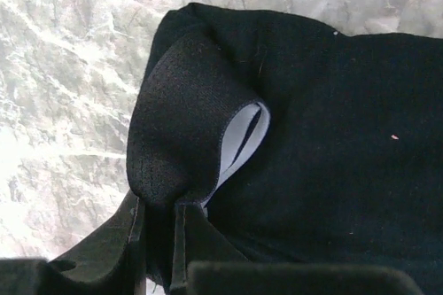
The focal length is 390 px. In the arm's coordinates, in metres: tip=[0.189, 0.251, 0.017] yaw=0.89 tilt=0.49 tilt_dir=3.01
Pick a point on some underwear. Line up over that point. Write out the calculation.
Underwear: pixel (375, 140)
Going straight down, the gripper lands at: (173, 182)
Error right in the image ~ 0.070 m
Error up in the image ~ 0.031 m
Image right, in the arm's axes = (cos(yaw), sin(yaw)) = (cos(0.89), sin(0.89)) = (0.629, 0.777)
Image up, in the arm's axes = (-sin(yaw), cos(yaw)) = (-0.777, 0.629)
Move = error right * image right + error up * image up = 0.070 * (0.629, 0.777) + 0.031 * (-0.777, 0.629) = (0.020, 0.074) m
Goal = tip + move = (0.189, 0.251) + (0.020, 0.074) = (0.209, 0.325) m
Distance to move = sqrt(0.020**2 + 0.074**2) = 0.077 m
Lined up before the move (within 0.02 m)? 0.077 >= 0.02, so no
